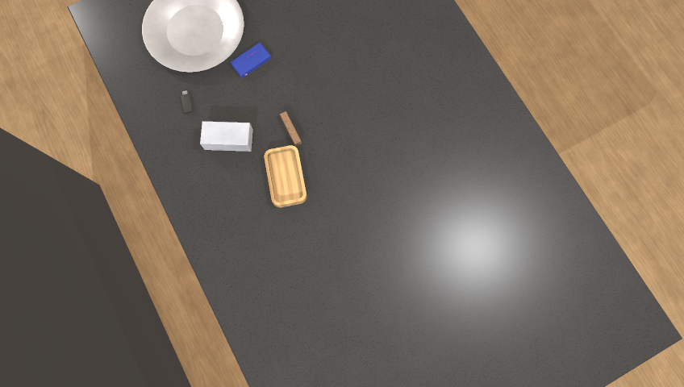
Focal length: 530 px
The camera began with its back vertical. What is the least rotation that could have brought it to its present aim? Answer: 76 degrees
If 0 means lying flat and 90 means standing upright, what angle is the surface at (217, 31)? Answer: 0 degrees
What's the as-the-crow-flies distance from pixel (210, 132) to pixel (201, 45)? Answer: 169 mm
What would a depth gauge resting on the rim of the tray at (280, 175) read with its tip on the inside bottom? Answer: 12 mm
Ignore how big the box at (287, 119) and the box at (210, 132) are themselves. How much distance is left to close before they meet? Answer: 49 mm
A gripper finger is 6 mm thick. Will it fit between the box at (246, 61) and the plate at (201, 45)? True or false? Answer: true
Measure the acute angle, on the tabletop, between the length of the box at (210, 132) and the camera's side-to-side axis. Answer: 2 degrees
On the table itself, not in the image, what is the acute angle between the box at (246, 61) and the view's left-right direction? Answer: 38 degrees
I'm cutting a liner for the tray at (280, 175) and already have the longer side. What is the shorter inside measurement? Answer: 44 mm
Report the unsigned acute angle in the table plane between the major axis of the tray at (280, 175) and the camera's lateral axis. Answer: 79 degrees
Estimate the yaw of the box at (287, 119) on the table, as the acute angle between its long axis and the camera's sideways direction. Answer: 64 degrees
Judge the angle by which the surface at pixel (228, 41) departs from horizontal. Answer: 21 degrees
